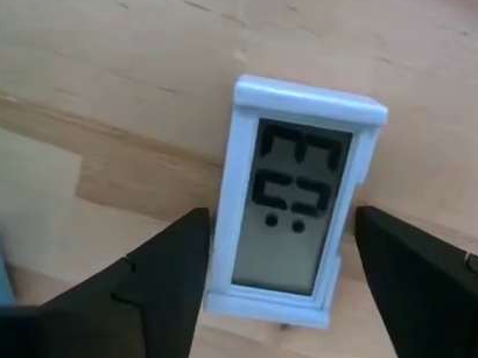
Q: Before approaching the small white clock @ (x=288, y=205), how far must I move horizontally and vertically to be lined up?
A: The offset is 0.3 cm to the left and 1.3 cm up.
